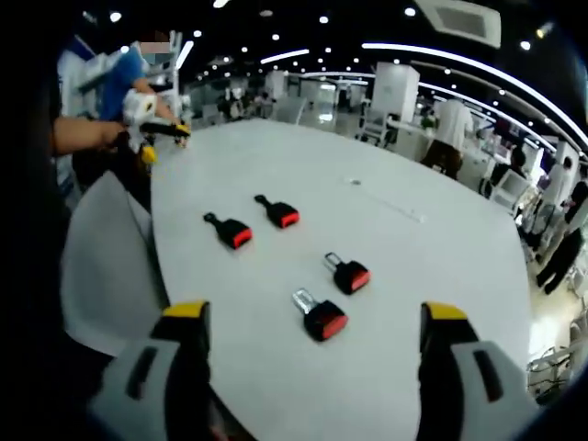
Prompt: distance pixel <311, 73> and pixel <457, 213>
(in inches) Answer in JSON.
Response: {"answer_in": 264.4}

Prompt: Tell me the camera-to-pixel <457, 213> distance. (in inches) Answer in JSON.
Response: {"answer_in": 21.9}

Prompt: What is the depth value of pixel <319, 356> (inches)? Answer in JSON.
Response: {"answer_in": 8.7}

